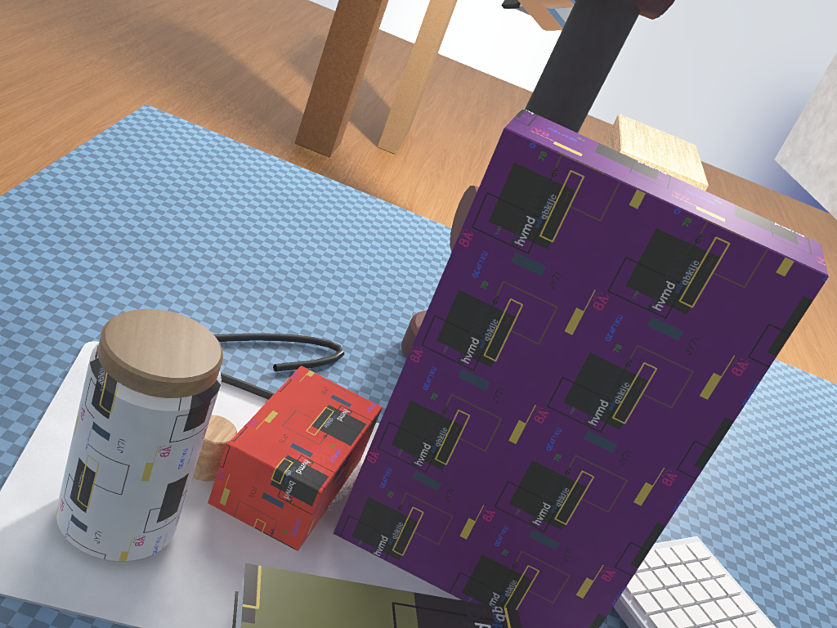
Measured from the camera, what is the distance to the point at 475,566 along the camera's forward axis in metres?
0.67

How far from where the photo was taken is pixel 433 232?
3.954 feet

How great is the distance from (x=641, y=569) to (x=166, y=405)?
413 mm

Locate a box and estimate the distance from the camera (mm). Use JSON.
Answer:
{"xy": [294, 457], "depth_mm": 665}

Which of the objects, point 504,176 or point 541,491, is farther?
point 541,491

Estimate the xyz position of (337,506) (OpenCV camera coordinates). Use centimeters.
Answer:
(-6.1, 14.5, 72.4)

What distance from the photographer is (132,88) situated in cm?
324.1

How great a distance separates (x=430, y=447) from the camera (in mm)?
643

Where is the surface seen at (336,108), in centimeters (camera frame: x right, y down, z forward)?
(-27.8, -69.6, 325.1)

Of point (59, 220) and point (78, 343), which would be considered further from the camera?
point (59, 220)

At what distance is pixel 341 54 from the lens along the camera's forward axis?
316.5cm

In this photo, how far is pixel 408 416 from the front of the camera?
0.64 m

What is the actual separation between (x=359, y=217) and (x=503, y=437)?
59.3 cm

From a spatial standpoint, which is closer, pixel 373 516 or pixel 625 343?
pixel 625 343

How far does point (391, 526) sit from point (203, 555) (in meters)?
0.13

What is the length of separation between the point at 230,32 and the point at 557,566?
12.572 feet

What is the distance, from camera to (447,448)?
0.64 meters

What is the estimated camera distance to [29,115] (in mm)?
2813
